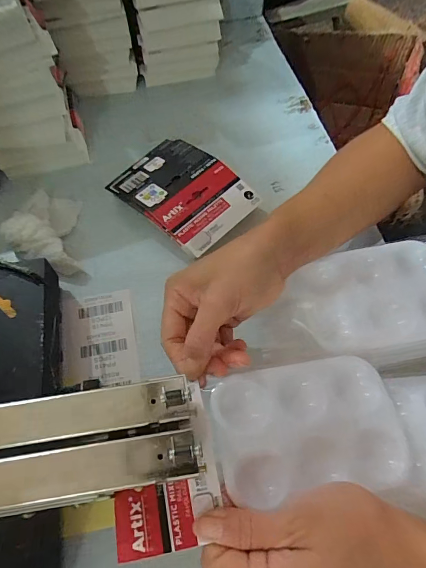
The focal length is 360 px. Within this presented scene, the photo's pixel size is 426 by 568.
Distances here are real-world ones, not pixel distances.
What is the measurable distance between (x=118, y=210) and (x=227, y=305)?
228 mm

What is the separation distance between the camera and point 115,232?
15.47 inches

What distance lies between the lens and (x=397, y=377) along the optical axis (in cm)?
30.1

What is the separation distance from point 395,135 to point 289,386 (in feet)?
0.771

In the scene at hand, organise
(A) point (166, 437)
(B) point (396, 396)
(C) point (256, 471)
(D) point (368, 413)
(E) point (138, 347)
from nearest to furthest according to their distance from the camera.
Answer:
(A) point (166, 437) < (C) point (256, 471) < (D) point (368, 413) < (B) point (396, 396) < (E) point (138, 347)

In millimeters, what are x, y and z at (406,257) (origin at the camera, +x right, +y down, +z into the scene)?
(158, -21, 315)

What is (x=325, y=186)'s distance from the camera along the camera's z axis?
29.9 cm

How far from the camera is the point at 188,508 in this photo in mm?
211

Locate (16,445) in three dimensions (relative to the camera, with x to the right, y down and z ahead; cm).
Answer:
(-11.2, 9.2, 19.1)

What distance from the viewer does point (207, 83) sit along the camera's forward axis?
0.520m

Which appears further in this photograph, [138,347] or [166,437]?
[138,347]

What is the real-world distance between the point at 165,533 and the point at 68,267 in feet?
0.823

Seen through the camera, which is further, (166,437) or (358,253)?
(358,253)

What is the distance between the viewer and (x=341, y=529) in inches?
7.23

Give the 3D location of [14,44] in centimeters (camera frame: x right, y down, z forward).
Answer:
(-18.5, -22.1, 32.3)

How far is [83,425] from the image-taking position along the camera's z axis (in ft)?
0.649

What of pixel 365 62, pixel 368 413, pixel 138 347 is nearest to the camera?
pixel 368 413

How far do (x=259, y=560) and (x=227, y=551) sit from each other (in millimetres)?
19

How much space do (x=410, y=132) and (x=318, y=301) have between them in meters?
0.159

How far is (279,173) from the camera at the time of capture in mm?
437

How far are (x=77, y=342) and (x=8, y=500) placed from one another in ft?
0.532

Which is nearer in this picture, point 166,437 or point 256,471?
point 166,437

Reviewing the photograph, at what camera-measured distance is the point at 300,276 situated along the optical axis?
0.306 m
